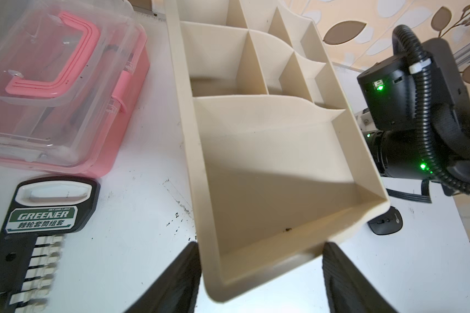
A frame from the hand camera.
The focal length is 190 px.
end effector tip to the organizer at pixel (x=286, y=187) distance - 2.6 inches
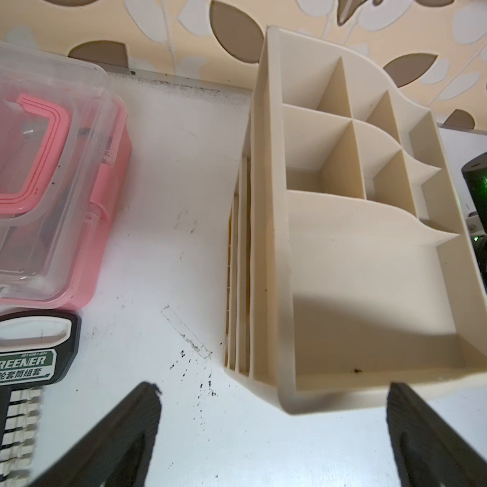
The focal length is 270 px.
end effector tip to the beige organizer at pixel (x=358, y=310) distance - 4.1 inches
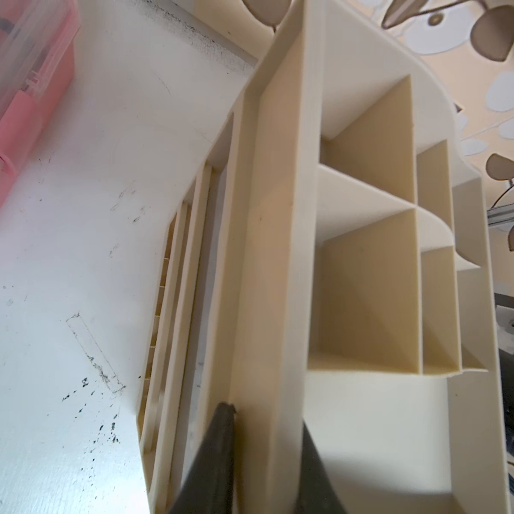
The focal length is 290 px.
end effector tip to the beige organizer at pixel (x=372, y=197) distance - 3.6 inches
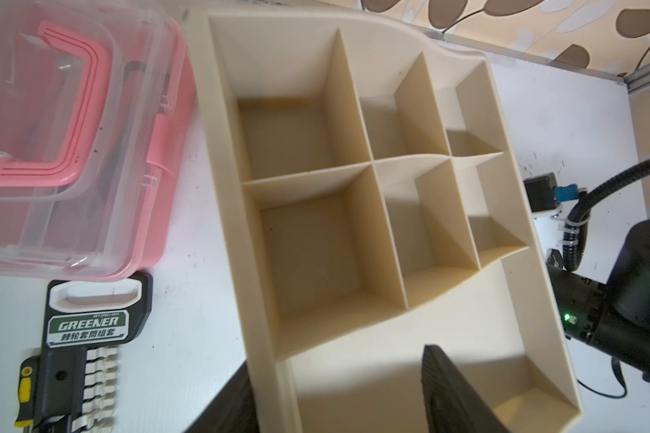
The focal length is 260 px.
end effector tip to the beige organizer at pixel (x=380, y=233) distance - 1.8 inches
